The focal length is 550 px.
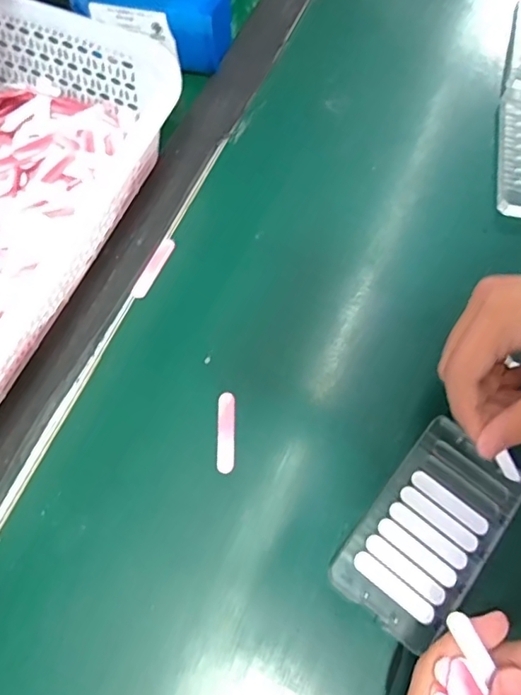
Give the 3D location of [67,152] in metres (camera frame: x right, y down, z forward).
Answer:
(-0.146, -0.148, 0.418)

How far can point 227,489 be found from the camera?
1.135ft

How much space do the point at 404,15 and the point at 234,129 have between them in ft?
0.692

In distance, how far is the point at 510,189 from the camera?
0.418 meters

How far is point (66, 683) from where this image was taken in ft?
1.021

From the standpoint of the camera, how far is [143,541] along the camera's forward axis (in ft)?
1.109

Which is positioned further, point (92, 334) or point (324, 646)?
point (92, 334)

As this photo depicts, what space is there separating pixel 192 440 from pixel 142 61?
0.887ft

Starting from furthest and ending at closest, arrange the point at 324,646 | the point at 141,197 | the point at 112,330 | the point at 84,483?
the point at 141,197 → the point at 112,330 → the point at 84,483 → the point at 324,646

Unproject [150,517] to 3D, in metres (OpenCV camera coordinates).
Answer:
(-0.067, 0.104, 0.343)

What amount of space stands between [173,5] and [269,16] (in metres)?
0.100

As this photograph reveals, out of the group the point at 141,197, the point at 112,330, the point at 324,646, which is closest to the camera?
the point at 324,646

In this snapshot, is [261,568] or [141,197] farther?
[141,197]

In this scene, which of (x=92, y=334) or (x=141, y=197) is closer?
(x=92, y=334)

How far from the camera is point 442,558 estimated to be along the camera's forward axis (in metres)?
0.320

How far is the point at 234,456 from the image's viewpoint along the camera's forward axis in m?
0.353

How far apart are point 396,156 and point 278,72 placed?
0.417ft

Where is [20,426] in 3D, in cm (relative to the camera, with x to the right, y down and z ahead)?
(-15.4, 5.1, 36.0)

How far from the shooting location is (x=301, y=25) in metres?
0.500

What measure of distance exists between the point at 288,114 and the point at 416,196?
12.8cm

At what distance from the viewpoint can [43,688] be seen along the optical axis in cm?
31.0

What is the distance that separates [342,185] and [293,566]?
286mm

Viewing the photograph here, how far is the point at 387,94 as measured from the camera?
47.2 centimetres
